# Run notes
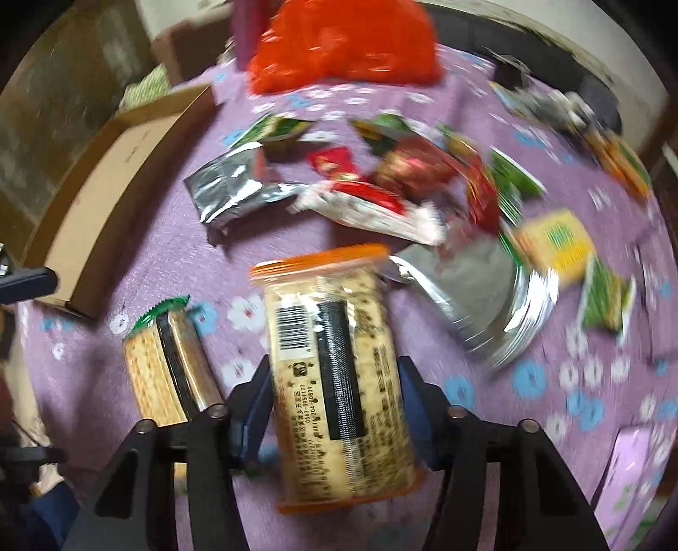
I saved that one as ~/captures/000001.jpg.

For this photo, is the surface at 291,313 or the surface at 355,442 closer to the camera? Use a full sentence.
Out of the surface at 291,313 and the surface at 355,442, closest to the camera is the surface at 355,442.

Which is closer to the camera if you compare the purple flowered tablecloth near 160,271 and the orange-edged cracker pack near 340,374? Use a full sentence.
Comparing the purple flowered tablecloth near 160,271 with the orange-edged cracker pack near 340,374, the nearer to the camera is the orange-edged cracker pack.

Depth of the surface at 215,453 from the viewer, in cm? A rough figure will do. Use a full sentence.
From where the picture was taken, the surface at 215,453 is about 6 centimeters away.

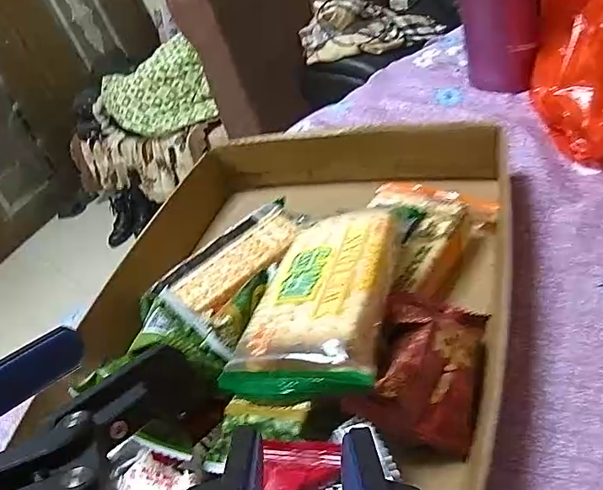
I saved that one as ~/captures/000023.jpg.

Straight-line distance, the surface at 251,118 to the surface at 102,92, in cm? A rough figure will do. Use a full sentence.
Going straight from the surface at 251,118 to the surface at 102,92 covers 105 centimeters.

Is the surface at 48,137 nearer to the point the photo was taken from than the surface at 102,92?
Nope

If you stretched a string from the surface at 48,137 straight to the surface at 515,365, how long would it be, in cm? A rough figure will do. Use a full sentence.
Measured in 3D, the distance from the surface at 48,137 to the surface at 515,365 is 317 centimeters.

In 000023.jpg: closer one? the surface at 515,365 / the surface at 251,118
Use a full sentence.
Comparing how far the surface at 515,365 and the surface at 251,118 are from the camera, the nearer is the surface at 515,365.

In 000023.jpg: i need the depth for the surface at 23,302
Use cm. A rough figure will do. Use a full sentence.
The distance from the camera to the surface at 23,302 comes out to 222 centimeters.

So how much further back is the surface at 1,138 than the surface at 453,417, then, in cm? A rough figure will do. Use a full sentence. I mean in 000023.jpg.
How much farther the surface at 1,138 is than the surface at 453,417 from the camera: 244 centimeters.

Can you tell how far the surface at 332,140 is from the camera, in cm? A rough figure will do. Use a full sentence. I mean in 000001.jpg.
In camera coordinates, the surface at 332,140 has a depth of 19 centimeters.

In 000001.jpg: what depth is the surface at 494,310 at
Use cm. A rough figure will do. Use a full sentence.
The surface at 494,310 has a depth from the camera of 12 centimeters.

